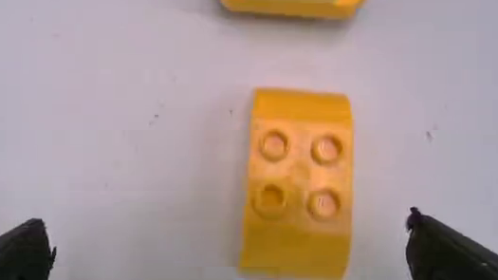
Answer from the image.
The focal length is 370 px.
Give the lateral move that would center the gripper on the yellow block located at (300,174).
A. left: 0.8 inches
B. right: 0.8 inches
B

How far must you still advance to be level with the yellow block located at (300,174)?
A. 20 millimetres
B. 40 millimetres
A

